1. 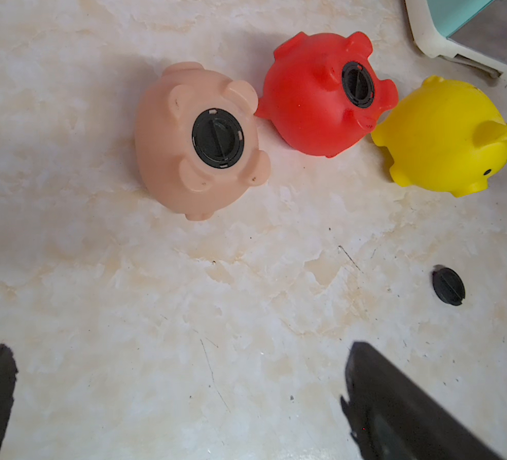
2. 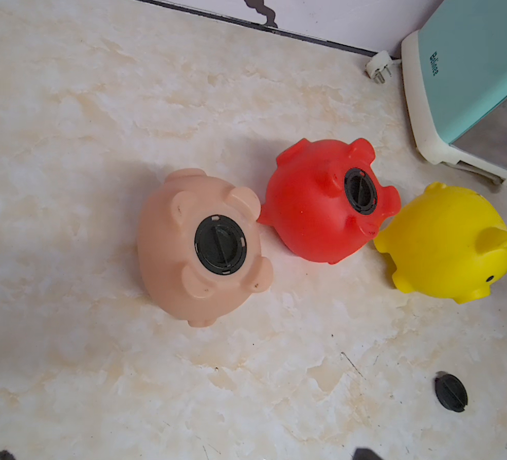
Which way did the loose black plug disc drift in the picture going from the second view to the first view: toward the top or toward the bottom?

Toward the top

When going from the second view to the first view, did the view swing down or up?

Down

